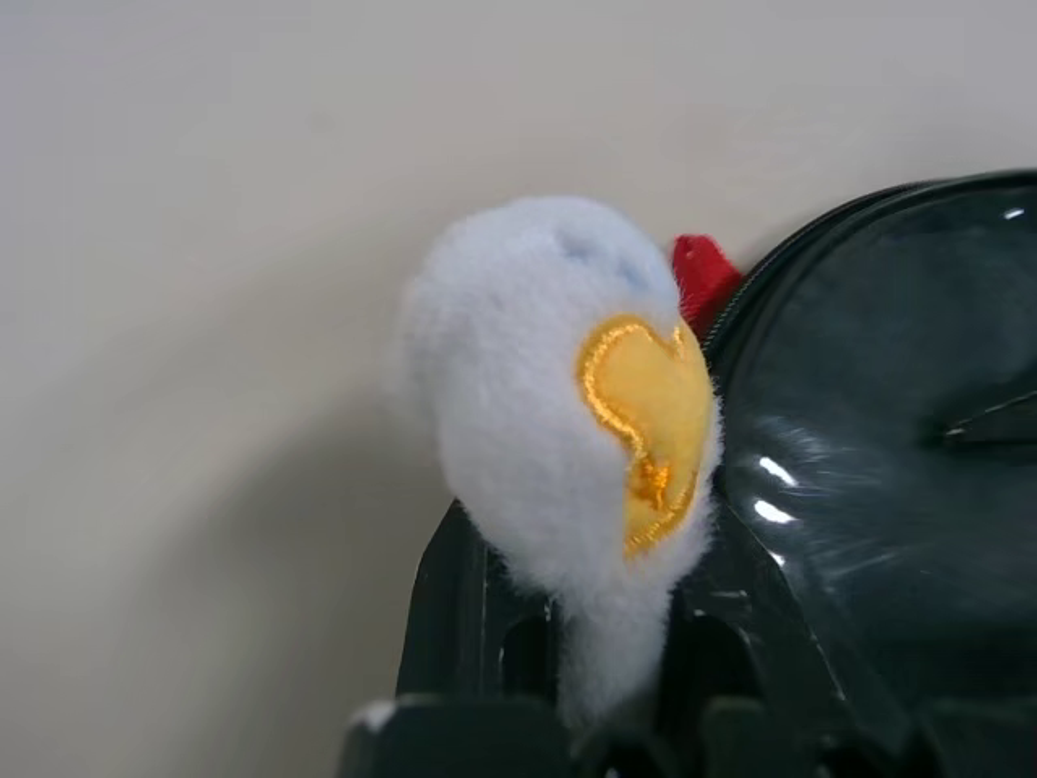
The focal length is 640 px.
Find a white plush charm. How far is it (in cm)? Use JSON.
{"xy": [559, 440], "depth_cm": 5.8}
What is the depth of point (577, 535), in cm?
6.0
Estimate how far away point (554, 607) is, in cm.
6.1
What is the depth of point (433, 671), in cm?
5.6
